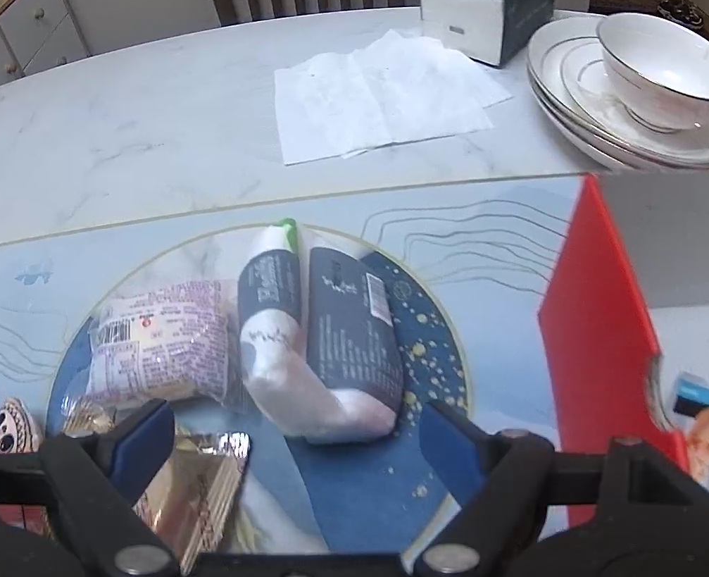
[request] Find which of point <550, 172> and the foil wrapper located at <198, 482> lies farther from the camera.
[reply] point <550, 172>
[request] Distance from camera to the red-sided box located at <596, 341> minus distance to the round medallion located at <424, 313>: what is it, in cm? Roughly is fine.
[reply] -10
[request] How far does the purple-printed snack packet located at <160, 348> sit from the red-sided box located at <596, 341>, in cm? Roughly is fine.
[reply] 20
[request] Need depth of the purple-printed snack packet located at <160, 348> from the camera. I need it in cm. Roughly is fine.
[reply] 25
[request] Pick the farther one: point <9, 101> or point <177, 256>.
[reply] point <9, 101>
